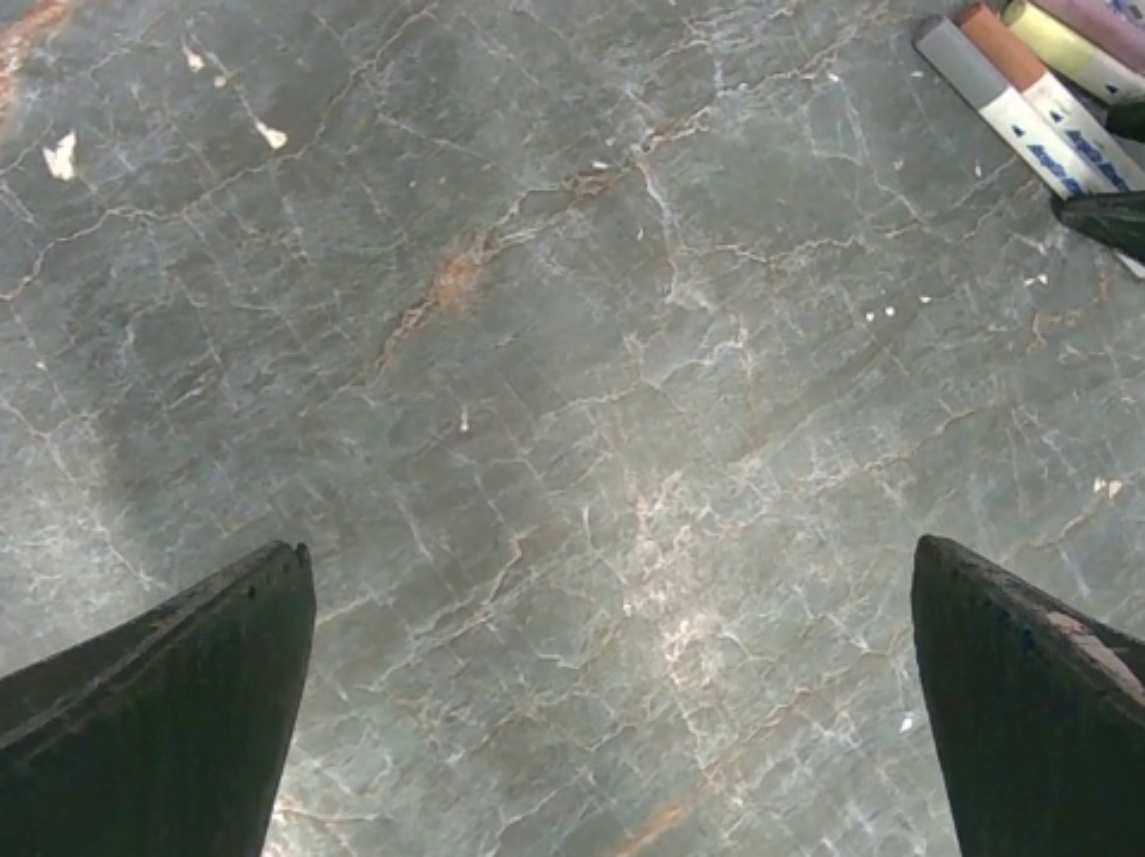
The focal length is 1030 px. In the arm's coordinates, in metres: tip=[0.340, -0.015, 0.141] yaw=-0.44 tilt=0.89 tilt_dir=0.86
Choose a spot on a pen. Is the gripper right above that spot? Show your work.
Pen: pixel (1077, 3)
Spot straight below the gripper: (456, 481)
Error right in the picture ~ 0.192 m
Error up in the picture ~ 0.142 m
Picture right, in the arm's axes = (cos(yaw), sin(yaw)) = (cos(-0.44), sin(-0.44)) = (0.905, -0.426)
Picture up, in the arm's axes = (-sin(yaw), cos(yaw)) = (0.426, 0.905)
Move = error right * picture right + error up * picture up = 0.192 * (0.905, -0.426) + 0.142 * (0.426, 0.905) = (0.234, 0.047) m
New position = tip + move = (0.340, -0.015) + (0.234, 0.047) = (0.574, 0.032) m
Distance to move = sqrt(0.234**2 + 0.047**2) = 0.239 m
Lined up (within 0.02 m)? 0.239 >= 0.02, so no
